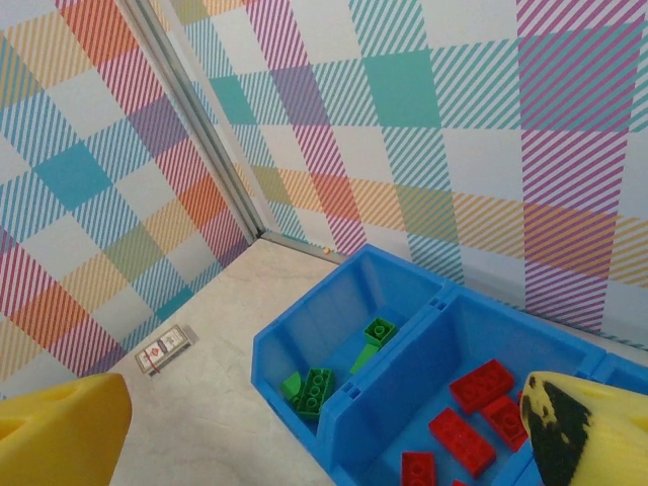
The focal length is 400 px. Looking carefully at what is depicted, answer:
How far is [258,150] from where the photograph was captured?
744 millimetres

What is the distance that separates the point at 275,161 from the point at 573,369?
54.9cm

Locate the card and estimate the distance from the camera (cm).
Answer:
(167,347), 67.9 cm

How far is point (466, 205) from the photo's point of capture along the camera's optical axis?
19.69 inches

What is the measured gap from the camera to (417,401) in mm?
452

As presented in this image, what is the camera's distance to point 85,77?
649 mm

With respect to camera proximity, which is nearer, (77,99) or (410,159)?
(410,159)

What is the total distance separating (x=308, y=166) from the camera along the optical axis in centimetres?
67.4

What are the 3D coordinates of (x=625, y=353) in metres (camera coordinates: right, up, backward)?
(0.359, -0.128, -0.462)

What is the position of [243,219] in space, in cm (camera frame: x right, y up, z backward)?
(-17.5, 5.8, -92.3)

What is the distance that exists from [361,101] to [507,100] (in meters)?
0.182

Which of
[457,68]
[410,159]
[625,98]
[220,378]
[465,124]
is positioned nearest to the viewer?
[625,98]

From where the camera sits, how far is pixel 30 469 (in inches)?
2.52

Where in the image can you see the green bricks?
[324,389]

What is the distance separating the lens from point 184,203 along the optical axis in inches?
32.44

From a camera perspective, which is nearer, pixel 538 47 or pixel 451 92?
pixel 538 47

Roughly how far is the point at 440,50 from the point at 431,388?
0.368 m

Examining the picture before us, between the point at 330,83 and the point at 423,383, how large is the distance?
0.389 metres

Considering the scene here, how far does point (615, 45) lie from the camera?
0.305 m
